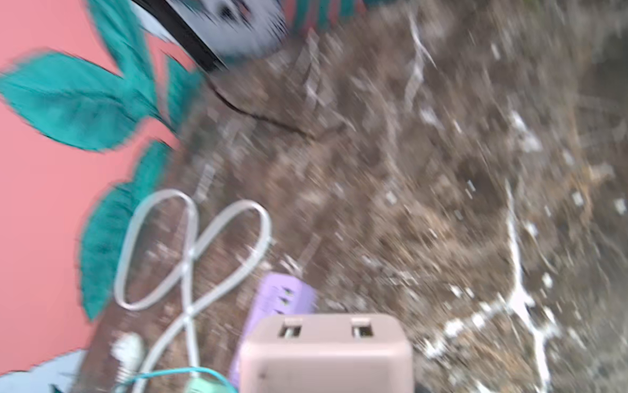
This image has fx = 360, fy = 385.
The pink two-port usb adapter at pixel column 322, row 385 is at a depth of 2.9 inches.
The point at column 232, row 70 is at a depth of 28.9 inches.
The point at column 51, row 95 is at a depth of 23.7 inches.
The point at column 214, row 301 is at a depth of 17.6 inches.
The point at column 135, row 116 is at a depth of 27.9 inches.
